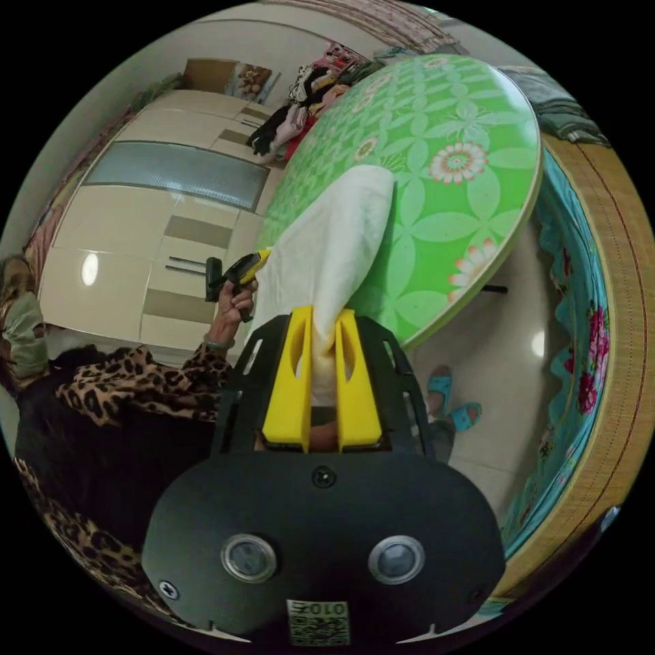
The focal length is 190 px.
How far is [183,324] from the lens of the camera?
97.6 centimetres

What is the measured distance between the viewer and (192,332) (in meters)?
1.02

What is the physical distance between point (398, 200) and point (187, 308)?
1237mm

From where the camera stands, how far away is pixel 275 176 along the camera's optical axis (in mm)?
1129

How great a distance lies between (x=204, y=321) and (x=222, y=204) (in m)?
0.77

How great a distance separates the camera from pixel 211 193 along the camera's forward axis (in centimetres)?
89.2

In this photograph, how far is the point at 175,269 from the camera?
2.843ft

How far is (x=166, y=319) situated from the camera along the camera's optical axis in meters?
0.90

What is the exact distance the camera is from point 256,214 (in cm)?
111.5

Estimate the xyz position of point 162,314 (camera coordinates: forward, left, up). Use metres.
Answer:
(0.875, 0.967, 0.121)

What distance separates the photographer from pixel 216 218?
954mm

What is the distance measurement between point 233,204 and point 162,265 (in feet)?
1.95

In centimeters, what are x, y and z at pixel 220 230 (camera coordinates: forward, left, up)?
(99.1, 66.5, 65.7)

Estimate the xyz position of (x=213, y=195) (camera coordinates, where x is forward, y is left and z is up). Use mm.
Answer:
(903, 725, 893)

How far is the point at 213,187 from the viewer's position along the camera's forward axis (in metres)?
0.89
